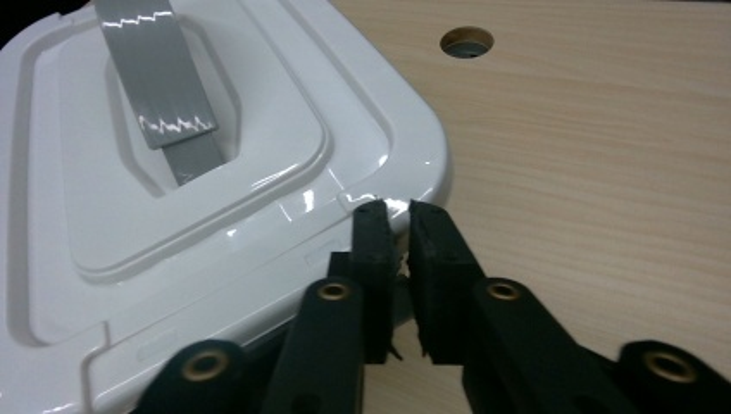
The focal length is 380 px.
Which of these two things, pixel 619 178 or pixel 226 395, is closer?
pixel 226 395

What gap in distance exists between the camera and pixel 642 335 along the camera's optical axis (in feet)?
0.663

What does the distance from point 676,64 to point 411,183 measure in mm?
311

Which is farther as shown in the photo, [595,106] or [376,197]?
[595,106]

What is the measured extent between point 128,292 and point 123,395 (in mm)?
66

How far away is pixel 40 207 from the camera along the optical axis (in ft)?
0.597

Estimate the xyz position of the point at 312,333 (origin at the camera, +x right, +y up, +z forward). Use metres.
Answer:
(-0.009, -0.021, 0.062)

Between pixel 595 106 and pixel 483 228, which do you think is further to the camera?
pixel 595 106

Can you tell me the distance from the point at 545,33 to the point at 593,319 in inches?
10.44

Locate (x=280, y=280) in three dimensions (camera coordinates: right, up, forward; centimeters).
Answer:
(-2.4, -2.1, 10.5)

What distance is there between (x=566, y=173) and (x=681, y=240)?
0.077 m

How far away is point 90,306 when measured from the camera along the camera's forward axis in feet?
0.470

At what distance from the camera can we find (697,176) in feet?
0.806

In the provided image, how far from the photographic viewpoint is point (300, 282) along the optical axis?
0.335ft

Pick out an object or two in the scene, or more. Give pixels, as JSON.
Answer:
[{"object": "grey handle", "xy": [161, 95]}, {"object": "white lid", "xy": [214, 173]}]

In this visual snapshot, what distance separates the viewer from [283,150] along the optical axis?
0.563 feet

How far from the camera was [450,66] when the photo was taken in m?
0.343

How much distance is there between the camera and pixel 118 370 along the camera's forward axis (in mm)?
94
